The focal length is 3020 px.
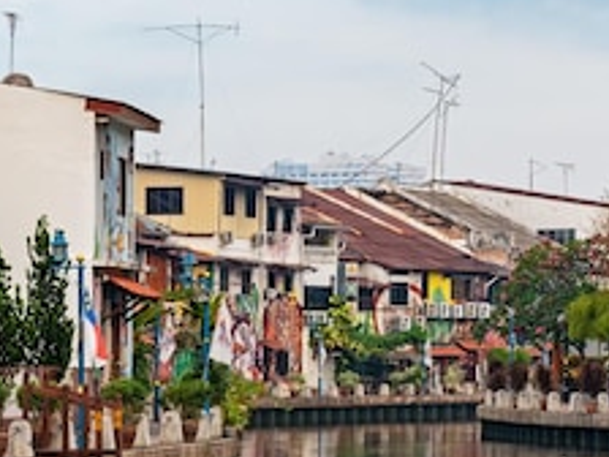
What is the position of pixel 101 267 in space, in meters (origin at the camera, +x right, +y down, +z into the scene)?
(-5.03, 0.98, 75.79)

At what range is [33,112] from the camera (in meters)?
70.4

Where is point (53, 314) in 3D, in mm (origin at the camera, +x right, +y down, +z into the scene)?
(-5356, 1830, 65027)

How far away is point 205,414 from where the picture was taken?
68.1 m

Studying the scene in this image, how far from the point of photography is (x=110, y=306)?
78.2 m

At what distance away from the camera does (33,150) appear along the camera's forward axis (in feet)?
230

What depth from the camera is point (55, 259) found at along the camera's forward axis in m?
63.8

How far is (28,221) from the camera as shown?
70.3 m

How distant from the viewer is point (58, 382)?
64509mm

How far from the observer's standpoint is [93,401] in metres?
56.6

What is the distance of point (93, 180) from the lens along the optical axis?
7367 centimetres
